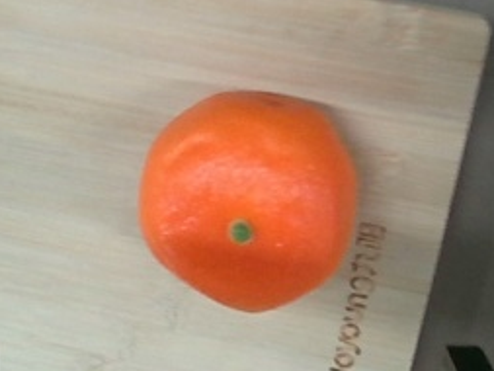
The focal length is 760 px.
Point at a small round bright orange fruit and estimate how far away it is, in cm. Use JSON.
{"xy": [245, 198], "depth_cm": 24.0}
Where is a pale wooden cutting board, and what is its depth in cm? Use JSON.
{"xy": [30, 211], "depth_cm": 31.0}
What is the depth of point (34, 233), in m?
0.311
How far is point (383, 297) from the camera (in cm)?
30.1
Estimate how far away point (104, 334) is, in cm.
31.8
